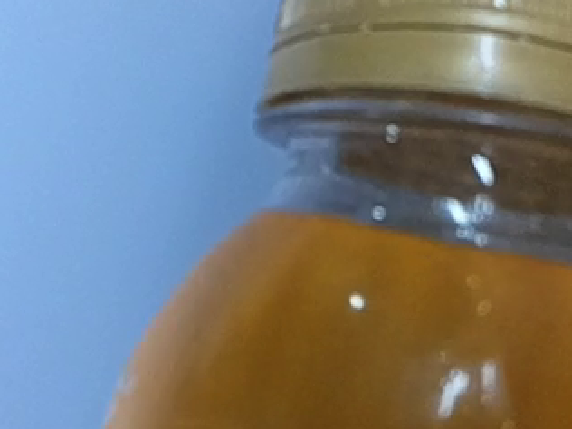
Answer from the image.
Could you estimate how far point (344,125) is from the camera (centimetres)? 6.5 cm
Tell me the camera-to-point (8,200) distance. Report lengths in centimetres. 51.7 cm
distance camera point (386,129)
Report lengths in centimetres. 6.3 cm
